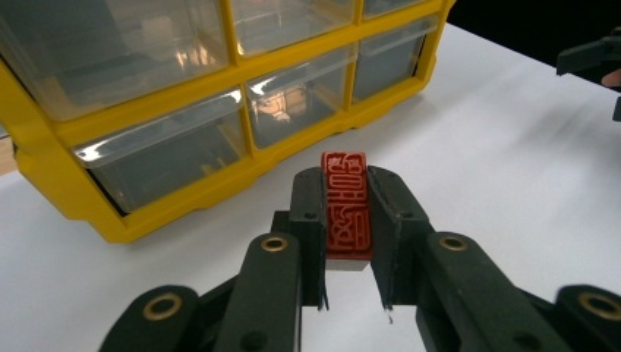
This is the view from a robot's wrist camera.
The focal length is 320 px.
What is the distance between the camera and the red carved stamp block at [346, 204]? Seen from the camera, the red carved stamp block at [346, 204] lies at a depth of 0.089m.
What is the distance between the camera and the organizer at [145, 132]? Seen from the camera, the organizer at [145, 132] lies at a depth of 0.211m.
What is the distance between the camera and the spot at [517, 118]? Seen from the camera, the spot at [517, 118] lies at a depth of 0.392m.
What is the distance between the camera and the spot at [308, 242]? Seen from the camera, the spot at [308, 242] lies at a depth of 0.069m.
